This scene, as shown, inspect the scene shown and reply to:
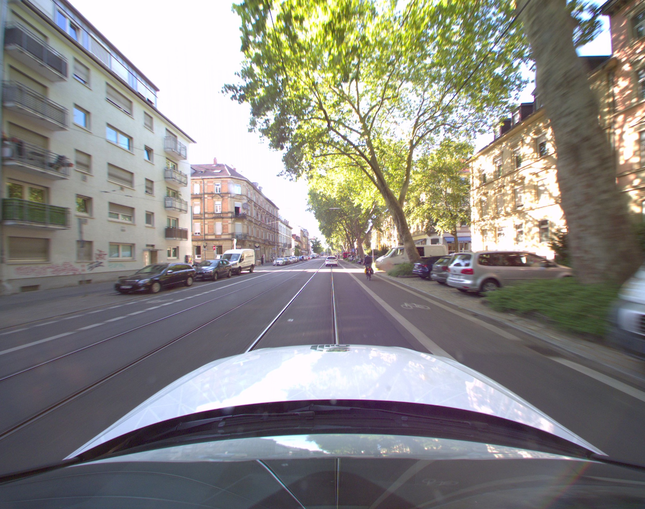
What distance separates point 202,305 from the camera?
7929 millimetres

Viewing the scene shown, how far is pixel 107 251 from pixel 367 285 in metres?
17.5

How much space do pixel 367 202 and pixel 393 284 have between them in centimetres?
1731

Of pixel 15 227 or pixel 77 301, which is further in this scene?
pixel 15 227

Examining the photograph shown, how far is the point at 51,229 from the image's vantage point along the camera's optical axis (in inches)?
506

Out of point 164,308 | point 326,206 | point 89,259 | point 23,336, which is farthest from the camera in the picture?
point 326,206

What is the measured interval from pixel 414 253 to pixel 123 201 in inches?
845

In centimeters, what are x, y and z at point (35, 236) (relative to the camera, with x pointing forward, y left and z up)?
(1240, 1496, 81)

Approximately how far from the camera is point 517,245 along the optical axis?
866 inches

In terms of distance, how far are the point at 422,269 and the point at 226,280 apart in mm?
13283

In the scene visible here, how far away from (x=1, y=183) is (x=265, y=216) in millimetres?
45922

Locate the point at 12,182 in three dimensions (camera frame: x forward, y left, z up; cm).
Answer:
(1168, 1523, 338)

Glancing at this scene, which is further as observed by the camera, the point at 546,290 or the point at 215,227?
the point at 215,227

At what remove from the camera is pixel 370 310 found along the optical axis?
691 cm

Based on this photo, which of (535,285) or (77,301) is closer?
(535,285)

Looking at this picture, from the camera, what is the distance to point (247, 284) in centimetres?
1410

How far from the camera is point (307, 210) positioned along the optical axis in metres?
43.1

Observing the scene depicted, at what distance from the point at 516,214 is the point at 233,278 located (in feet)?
83.6

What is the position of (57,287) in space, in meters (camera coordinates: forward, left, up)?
(13.31, 14.85, -1.88)

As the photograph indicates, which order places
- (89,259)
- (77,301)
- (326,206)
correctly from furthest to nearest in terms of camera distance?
(326,206), (89,259), (77,301)

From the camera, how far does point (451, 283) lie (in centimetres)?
922

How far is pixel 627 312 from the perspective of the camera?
3.08 meters

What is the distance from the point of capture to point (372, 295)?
9585 mm
